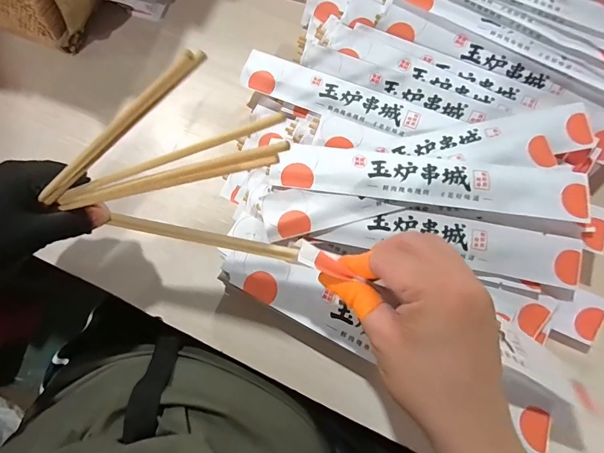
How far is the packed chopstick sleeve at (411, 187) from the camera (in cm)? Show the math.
Endpoints: (280, 160), (590, 200)
Physical size ≈ 28.9 cm
Apparent size = √((590 − 280)² + (200 − 160)²) = 313 px
Focal length ≈ 380 px
Depth = focal length × physical size ÷ apparent size = 380 × 28.9 ÷ 313 = 35.1 cm
